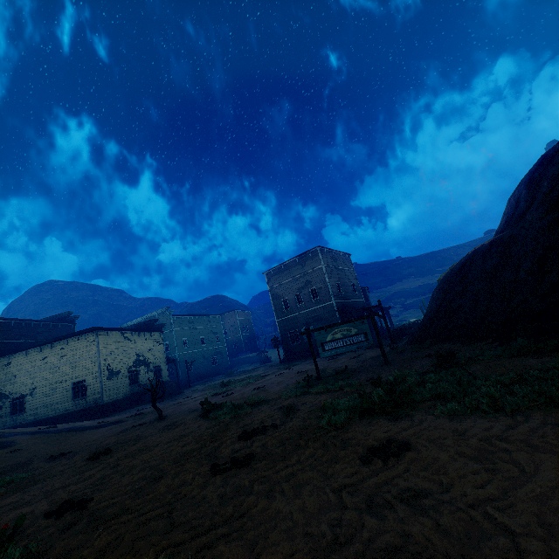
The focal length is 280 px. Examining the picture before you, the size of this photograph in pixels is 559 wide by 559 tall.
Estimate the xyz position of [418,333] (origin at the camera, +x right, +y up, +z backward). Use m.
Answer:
(7.01, -2.70, -14.06)

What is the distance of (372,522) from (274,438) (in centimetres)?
349

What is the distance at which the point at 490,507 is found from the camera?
234cm

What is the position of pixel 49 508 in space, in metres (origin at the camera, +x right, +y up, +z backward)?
(-4.15, -4.13, -5.04)

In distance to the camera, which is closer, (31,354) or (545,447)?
(545,447)

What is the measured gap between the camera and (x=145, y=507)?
4035 millimetres

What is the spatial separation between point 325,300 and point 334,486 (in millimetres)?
26334

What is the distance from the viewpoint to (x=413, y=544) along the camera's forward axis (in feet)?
7.26

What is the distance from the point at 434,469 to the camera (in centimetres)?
318

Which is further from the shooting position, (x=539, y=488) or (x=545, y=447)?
(x=545, y=447)

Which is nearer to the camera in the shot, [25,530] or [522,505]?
[522,505]

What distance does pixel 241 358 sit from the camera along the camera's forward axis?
2394 inches

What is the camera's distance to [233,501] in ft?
11.8

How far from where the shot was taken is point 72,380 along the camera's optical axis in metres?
23.6

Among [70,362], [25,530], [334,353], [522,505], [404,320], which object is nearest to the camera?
[522,505]

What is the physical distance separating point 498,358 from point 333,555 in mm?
6938

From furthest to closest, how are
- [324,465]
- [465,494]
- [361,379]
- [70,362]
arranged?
[70,362] > [361,379] > [324,465] > [465,494]

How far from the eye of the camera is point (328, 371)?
1437 cm

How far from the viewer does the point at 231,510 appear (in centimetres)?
338

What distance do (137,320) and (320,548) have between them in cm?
5388

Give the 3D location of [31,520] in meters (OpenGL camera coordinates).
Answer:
(-4.18, -4.05, -4.70)

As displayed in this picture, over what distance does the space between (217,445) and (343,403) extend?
304 centimetres

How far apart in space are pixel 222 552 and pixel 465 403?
434 centimetres
